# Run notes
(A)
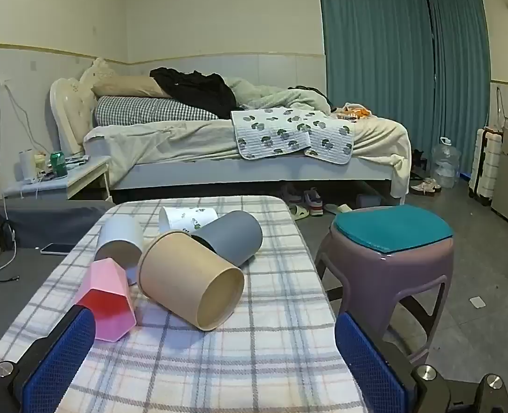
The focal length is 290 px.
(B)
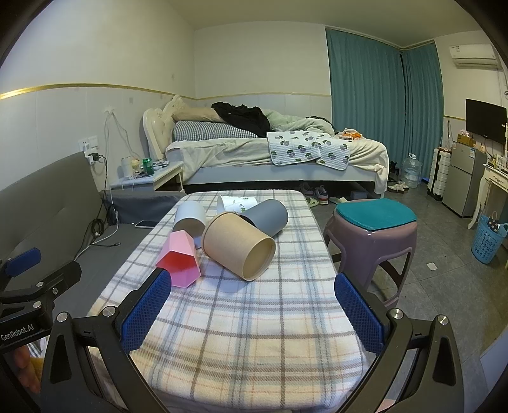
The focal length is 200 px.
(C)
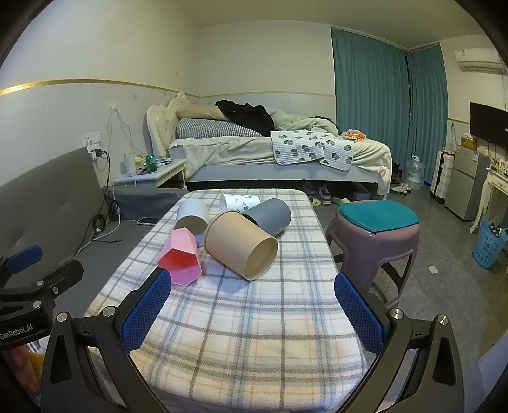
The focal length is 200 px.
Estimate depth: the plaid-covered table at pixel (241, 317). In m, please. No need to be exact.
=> 0.23 m
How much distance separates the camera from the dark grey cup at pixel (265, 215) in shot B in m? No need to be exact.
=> 0.36 m
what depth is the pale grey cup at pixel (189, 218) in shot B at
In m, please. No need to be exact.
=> 0.35 m
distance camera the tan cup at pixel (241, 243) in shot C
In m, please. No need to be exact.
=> 0.27 m
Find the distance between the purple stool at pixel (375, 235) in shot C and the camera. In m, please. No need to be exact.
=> 0.47 m
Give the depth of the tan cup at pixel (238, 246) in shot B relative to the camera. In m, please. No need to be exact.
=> 0.27 m
